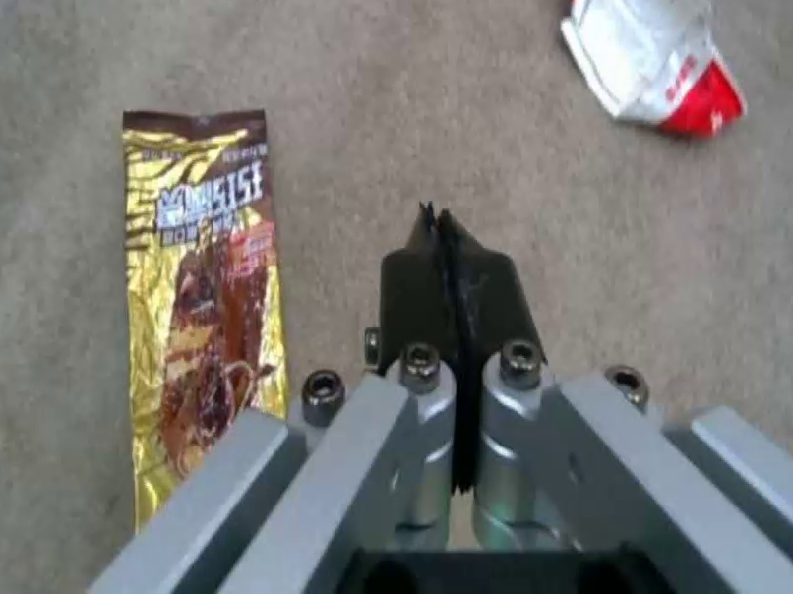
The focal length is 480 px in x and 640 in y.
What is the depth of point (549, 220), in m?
0.309
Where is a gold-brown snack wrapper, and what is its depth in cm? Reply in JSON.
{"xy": [203, 272], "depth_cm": 24.6}
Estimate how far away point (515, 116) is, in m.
0.331
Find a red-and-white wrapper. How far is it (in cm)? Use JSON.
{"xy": [636, 29], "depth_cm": 34.3}
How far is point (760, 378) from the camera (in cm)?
30.5
